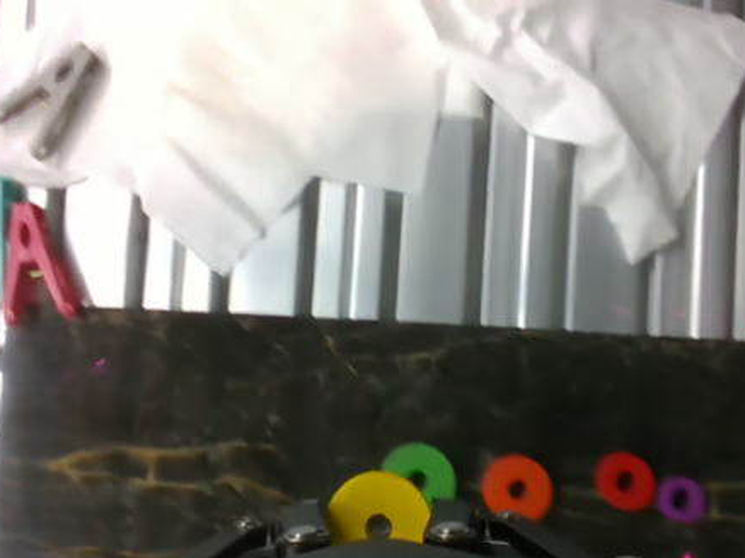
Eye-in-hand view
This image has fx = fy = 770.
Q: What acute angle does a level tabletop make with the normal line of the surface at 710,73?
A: 89°.
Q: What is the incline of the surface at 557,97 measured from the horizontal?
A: 29°.
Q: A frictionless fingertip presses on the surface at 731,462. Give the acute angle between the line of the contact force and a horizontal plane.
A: 90°.
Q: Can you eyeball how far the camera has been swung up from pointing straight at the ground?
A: 6°.
